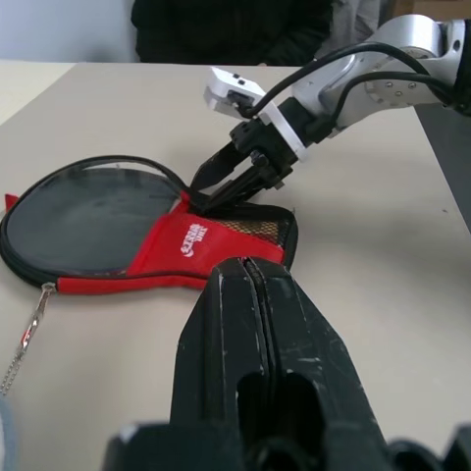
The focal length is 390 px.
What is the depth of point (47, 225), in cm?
37.5
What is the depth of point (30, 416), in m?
0.242
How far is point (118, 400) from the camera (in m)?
0.247
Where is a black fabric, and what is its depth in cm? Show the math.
Position in the image: (180, 31)
Opposite edges: (137, 32), (328, 32)
Apparent size = 328 - 137 = 191 px
Real size ≈ 46.3 cm
Distance = focal length · real size / apparent size = 390 · 46.3 / 191 = 94.5 cm
